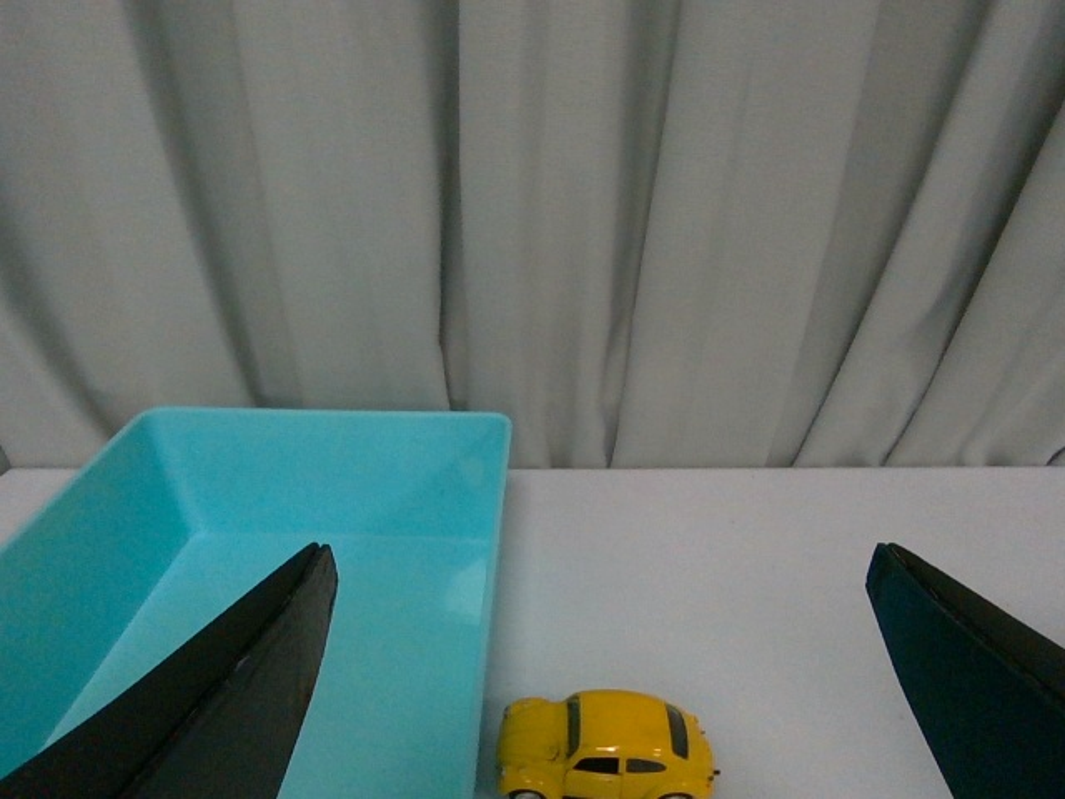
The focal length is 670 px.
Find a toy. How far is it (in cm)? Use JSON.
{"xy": [601, 744], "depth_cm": 29.2}
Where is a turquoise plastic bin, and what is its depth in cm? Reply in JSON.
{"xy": [202, 498], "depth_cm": 46.0}
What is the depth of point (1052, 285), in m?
0.43
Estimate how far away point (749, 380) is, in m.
0.49
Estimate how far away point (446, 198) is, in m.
0.42
